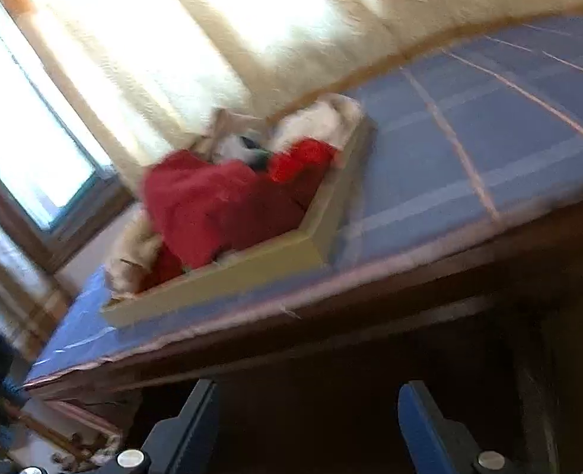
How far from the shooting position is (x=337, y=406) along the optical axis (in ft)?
1.049

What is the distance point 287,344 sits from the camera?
0.250 m

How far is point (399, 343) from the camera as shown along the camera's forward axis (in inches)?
13.34

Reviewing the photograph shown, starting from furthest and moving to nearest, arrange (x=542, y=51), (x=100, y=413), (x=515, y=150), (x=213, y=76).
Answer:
(x=213, y=76) → (x=100, y=413) → (x=542, y=51) → (x=515, y=150)

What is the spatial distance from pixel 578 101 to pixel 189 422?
1.086 feet

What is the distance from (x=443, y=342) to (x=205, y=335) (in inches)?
8.42

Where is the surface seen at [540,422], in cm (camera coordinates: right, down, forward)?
(13.2, 9.3, 14.0)

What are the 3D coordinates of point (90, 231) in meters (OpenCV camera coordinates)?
(-0.685, -0.040, 1.114)

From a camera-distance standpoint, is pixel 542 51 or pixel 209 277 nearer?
pixel 209 277

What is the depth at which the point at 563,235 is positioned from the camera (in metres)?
0.149

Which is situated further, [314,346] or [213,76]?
[213,76]

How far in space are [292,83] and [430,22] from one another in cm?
29.6

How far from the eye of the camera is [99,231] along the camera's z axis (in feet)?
3.622

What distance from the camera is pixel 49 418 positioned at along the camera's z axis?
4.189ft

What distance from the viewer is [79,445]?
1234 mm

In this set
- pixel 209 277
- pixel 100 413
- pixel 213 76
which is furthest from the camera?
pixel 213 76

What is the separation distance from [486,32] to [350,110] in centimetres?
44.3

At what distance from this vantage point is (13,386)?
1.069 meters

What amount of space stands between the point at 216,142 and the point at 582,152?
336mm

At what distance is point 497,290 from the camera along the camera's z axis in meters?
0.187

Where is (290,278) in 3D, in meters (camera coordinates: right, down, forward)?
(0.000, 0.027, 0.241)

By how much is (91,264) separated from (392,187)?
1.265 meters

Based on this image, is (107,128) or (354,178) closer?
(354,178)
